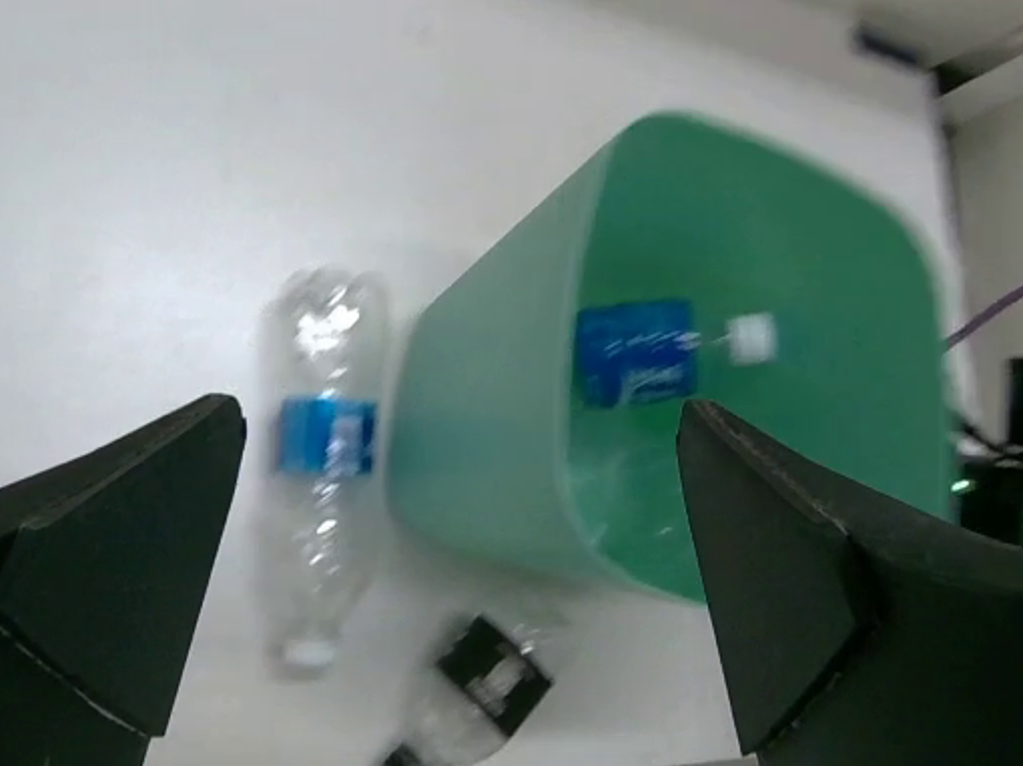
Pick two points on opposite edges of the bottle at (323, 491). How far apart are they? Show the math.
Actual size ≈ 25.5 cm
Edges: (316, 675), (332, 268)
Size in pixels = sqrt((332 - 316)^2 + (675 - 268)^2) = 407 px
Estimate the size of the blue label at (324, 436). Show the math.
Actual size ≈ 5.5 cm
Edges: (278, 433), (372, 440)
Size in pixels = sqrt((372 - 278)^2 + (440 - 433)^2) = 94 px
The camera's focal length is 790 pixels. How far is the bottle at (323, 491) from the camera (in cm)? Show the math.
Distance from the camera = focal length * actual size / size in pixels = 790 * 25.5 / 407 = 49.5 cm
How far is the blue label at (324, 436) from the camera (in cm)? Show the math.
Distance from the camera = focal length * actual size / size in pixels = 790 * 5.5 / 94 = 46.2 cm
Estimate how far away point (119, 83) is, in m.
0.503
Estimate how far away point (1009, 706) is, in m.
0.058
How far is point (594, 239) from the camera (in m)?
0.469
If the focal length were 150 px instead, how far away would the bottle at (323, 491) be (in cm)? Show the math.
Distance from the camera = focal length * actual size / size in pixels = 150 * 25.5 / 407 = 9.4 cm
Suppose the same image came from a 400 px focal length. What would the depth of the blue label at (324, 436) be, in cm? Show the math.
Distance from the camera = focal length * actual size / size in pixels = 400 * 5.5 / 94 = 23.4 cm
